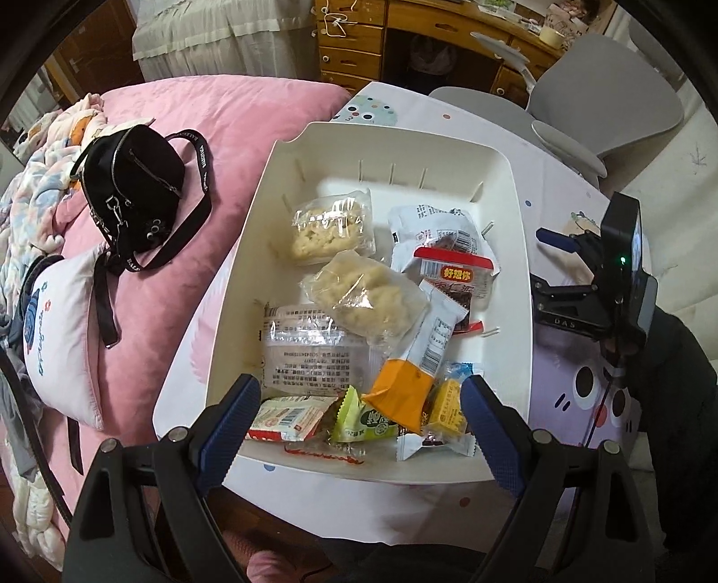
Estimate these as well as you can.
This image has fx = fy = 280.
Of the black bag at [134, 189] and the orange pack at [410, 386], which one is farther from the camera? the black bag
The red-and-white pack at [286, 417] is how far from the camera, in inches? 7.5 inches
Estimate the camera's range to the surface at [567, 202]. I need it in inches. 12.8 inches
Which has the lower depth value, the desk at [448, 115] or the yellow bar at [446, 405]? the yellow bar
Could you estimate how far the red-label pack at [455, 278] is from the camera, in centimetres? 24.1 centimetres
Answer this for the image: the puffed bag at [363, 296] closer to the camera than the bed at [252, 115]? yes
